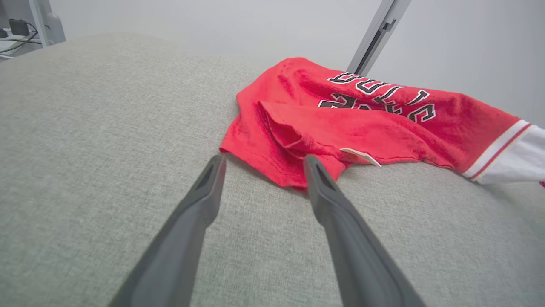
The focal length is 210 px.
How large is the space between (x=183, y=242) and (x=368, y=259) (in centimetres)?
5.5

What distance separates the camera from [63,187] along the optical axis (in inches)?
5.31

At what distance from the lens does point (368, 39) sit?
2.050 ft

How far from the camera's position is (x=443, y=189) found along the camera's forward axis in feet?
0.783

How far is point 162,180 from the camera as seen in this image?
15.7 cm

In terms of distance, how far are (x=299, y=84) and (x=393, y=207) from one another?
7.67 inches

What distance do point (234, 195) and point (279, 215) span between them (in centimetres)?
3.8

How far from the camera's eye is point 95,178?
14.5 cm

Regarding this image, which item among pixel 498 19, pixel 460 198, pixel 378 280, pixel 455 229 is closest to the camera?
pixel 378 280

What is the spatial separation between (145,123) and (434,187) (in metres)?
0.319

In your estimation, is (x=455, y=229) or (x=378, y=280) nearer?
(x=378, y=280)

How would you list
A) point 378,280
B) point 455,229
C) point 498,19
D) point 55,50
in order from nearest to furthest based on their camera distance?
point 378,280, point 455,229, point 55,50, point 498,19

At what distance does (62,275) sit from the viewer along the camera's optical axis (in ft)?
0.345

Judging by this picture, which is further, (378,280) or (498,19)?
(498,19)

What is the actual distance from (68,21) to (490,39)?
1344 millimetres

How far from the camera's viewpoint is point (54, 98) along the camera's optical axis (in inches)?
7.57

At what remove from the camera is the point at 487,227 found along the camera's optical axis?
0.215 metres

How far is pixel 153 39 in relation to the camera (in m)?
0.377

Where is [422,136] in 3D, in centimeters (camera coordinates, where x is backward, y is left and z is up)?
(-27.7, -20.3, 1.6)

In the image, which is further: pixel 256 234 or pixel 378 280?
pixel 256 234

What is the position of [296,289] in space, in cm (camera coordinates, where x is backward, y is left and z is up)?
(-13.0, -1.5, -8.9)

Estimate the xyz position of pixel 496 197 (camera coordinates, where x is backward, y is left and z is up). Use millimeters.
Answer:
(-261, -296, -65)

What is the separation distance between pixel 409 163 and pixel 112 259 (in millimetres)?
304
